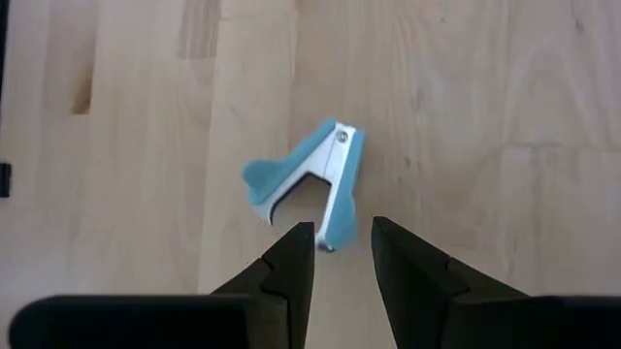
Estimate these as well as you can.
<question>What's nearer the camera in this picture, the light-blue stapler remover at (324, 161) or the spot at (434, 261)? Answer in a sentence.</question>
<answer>The spot at (434, 261) is closer.</answer>
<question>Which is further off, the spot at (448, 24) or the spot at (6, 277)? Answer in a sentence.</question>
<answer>My answer is the spot at (6, 277).</answer>
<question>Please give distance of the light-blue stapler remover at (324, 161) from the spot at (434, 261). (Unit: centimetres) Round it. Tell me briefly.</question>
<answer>7 cm or so.</answer>
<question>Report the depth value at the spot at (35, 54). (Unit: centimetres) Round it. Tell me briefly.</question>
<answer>Depth: 22 cm.</answer>
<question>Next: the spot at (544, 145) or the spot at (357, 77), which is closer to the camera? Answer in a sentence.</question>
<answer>The spot at (544, 145) is nearer.</answer>
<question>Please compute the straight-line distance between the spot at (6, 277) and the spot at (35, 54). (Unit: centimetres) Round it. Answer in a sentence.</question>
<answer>They're about 16 cm apart.</answer>
